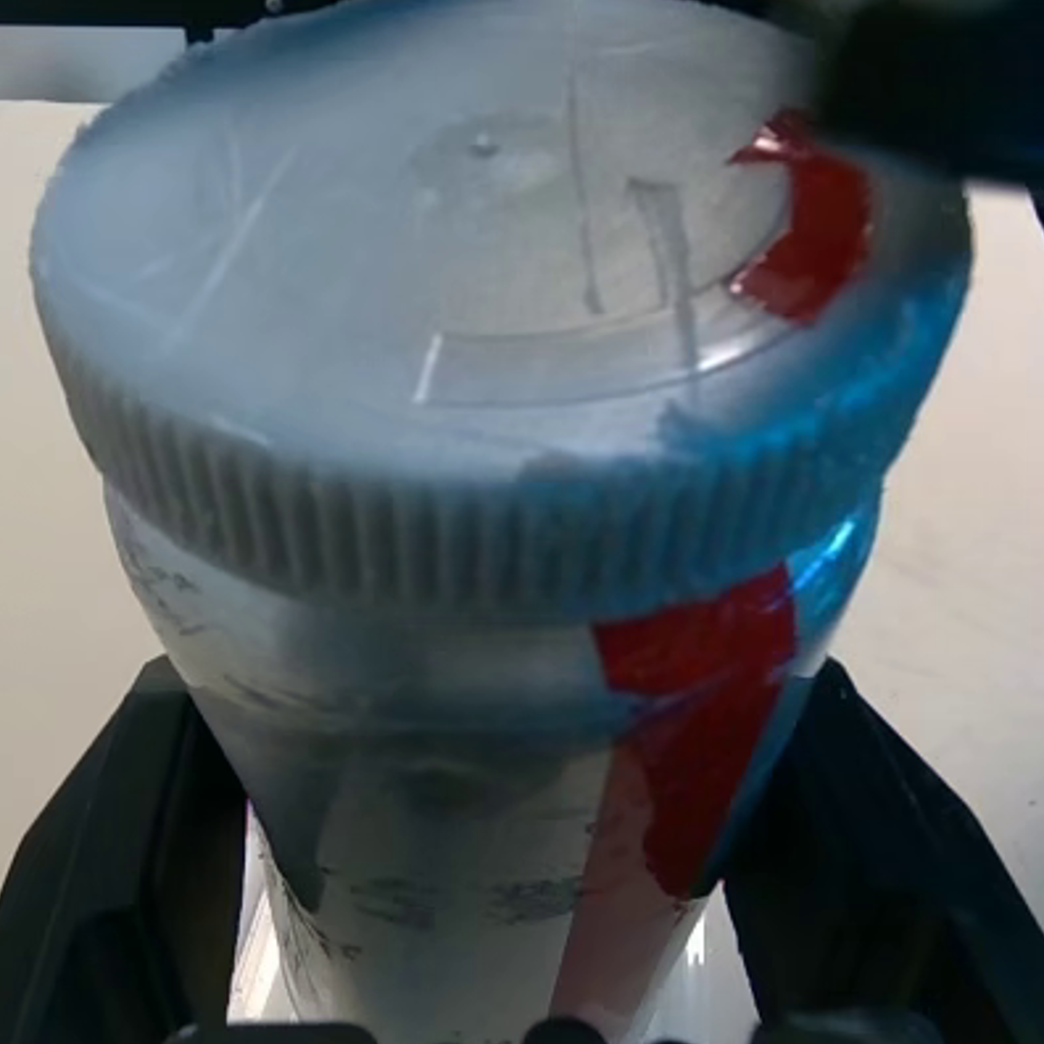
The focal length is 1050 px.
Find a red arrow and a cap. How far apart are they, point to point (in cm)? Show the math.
Red arrow: pixel (805, 267), depth: about 5.9 cm
Cap: pixel (460, 299), depth: about 5.9 cm
Gap across the image: about 2.0 cm
Depth gap = 5.9 - 5.9 = 0.0 cm
Straight-line distance = sqrt(gap across the image^2 + depth gap^2) = sqrt(2.0^2 + 0.0^2) = 2.0 cm
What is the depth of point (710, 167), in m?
0.064
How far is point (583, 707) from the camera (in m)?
0.066
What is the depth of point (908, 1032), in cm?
6.2
